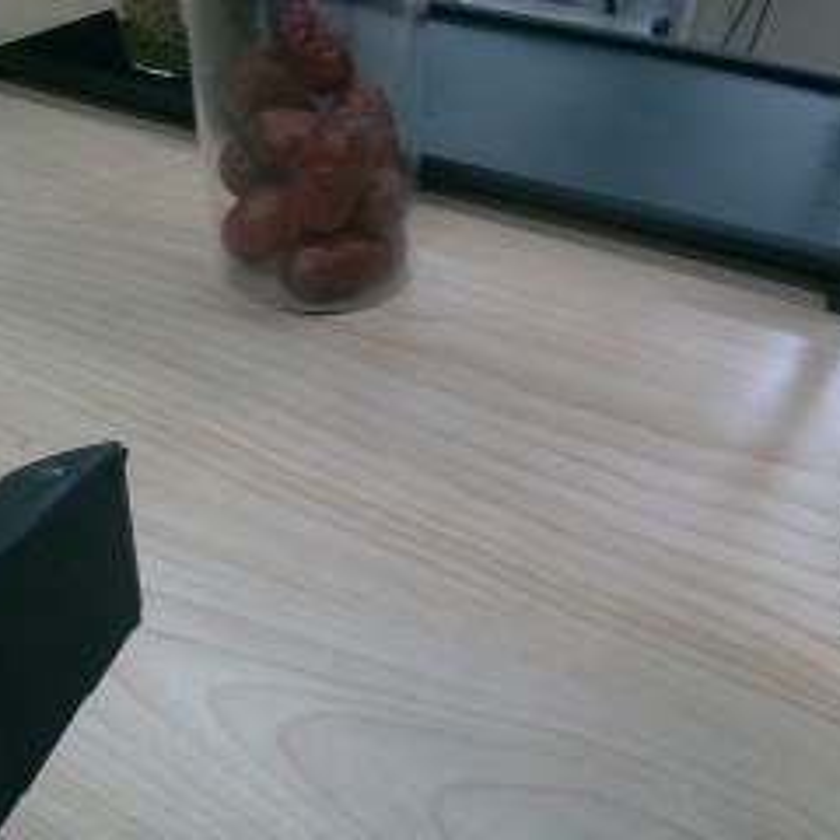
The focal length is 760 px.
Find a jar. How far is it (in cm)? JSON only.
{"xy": [302, 61], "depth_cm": 19.2}
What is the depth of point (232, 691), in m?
0.142
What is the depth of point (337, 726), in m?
0.138
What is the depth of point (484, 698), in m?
0.143
